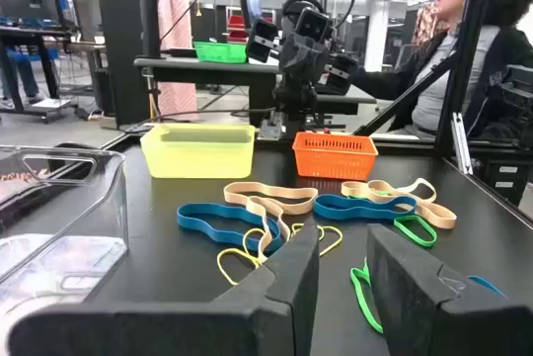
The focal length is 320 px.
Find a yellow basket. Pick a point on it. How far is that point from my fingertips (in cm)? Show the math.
Where the fingertips would meet: at (344, 237), depth ≈ 11.0 cm
Yellow basket: at (190, 149), depth ≈ 53.4 cm
Forward = object depth - fingertip depth = 53.4 - 11.0 = 42.4 cm
Right of the fingertips ≈ -21.9 cm
Down from the fingertips ≈ -7.2 cm
Total distance = √(forward² + right² + down²) = √(42.4² + (-21.9)² + (-7.2)²) = 48.3 cm
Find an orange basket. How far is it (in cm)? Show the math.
Position in the image: (335, 156)
Opposite edges: (295, 153), (374, 159)
Size in pixels = √((374 - 295)² + (159 - 153)²) = 79 px
Actual size ≈ 14.0 cm
Depth = focal length × actual size / size in pixels = 320 × 14.0 / 79 = 56.7 cm
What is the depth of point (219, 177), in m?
0.563
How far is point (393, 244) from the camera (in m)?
0.085
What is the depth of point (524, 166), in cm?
79.3
